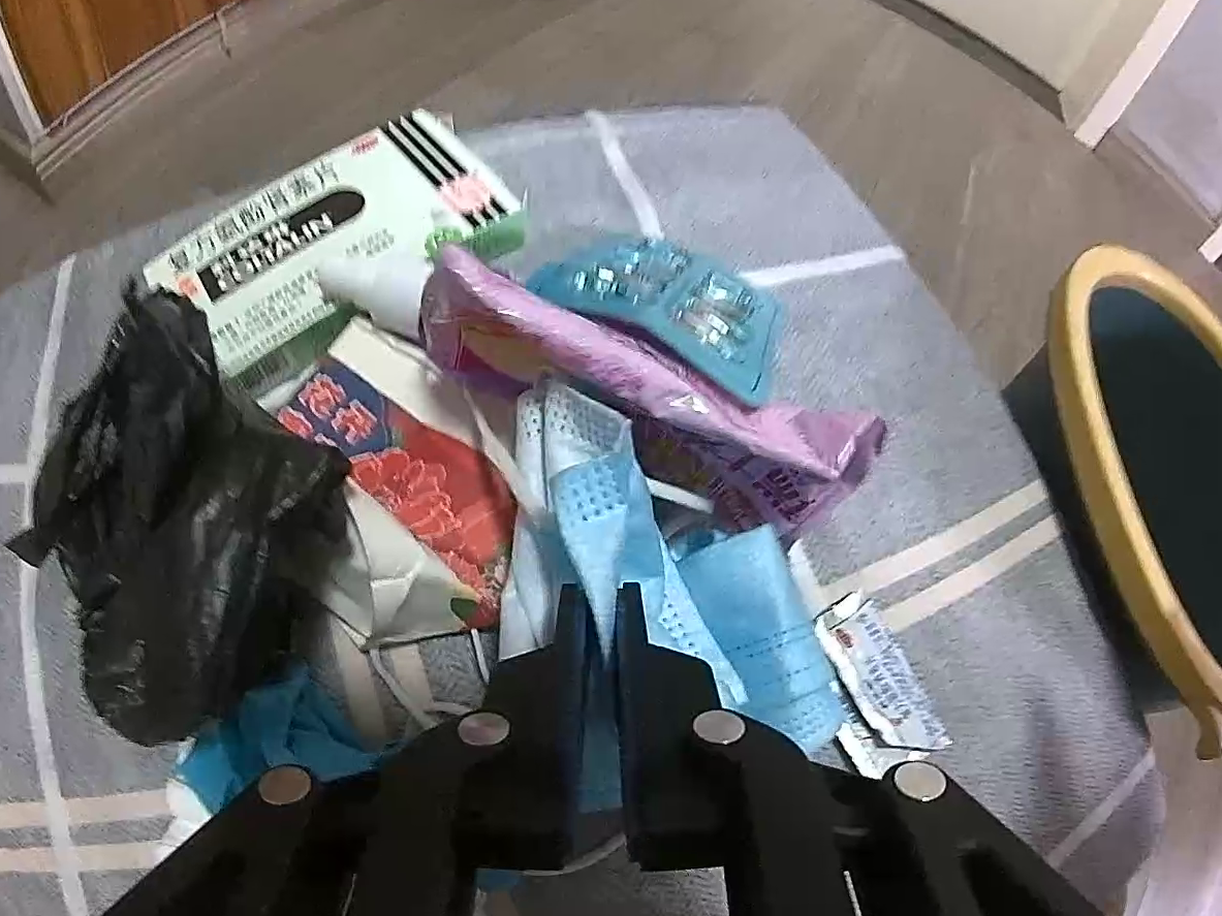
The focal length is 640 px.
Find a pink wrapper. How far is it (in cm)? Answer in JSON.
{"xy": [777, 465], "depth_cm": 13.8}
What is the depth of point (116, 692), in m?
0.10
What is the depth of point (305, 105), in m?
0.58
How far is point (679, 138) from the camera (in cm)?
26.0
